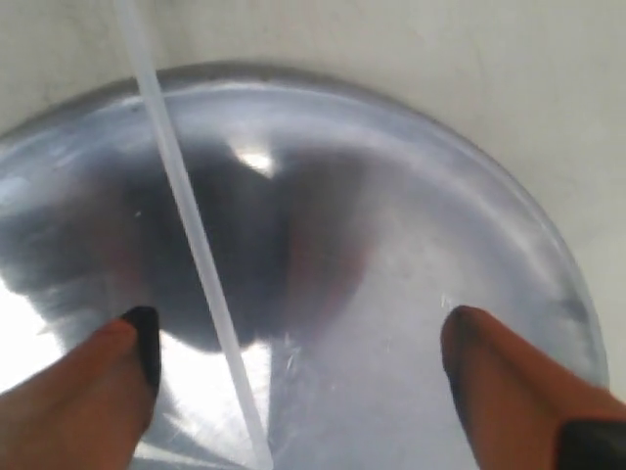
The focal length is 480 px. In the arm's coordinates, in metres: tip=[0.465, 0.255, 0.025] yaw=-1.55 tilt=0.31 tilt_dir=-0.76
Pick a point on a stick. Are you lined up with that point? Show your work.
Stick: pixel (191, 236)
Where the gripper would land: (285, 300)
Error right in the picture ≈ -0.029 m
Error up in the picture ≈ 0.022 m
Picture right, in the arm's axes = (cos(yaw), sin(yaw)) = (cos(-1.55), sin(-1.55)) = (0.021, -1.000)
Picture up, in the arm's axes = (-sin(yaw), cos(yaw)) = (1.000, 0.021)
Move = error right · picture right + error up · picture up = -0.029 · (0.021, -1.000) + 0.022 · (1.000, 0.021) = (0.021, 0.029) m
Goal = tip + move = (0.465, 0.255) + (0.021, 0.029) = (0.486, 0.284) m
Distance to move = √(0.021² + 0.029²) = 0.036 m
Lined up (within 0.02 m)? 0.036 ≥ 0.02, so no
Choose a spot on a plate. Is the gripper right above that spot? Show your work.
Plate: pixel (440, 196)
Where the gripper would land: (285, 300)
Error right in the picture ≈ 0.050 m
Error up in the picture ≈ 0.033 m
Picture right, in the arm's axes = (cos(yaw), sin(yaw)) = (cos(-1.55), sin(-1.55)) = (0.021, -1.000)
Picture up, in the arm's axes = (-sin(yaw), cos(yaw)) = (1.000, 0.021)
Move = error right · picture right + error up · picture up = 0.050 · (0.021, -1.000) + 0.033 · (1.000, 0.021) = (0.034, -0.049) m
Goal = tip + move = (0.465, 0.255) + (0.034, -0.049) = (0.499, 0.206) m
Distance to move = √(0.034² + (-0.049)²) = 0.060 m
Lined up (within 0.02 m)? 0.060 ≥ 0.02, so no
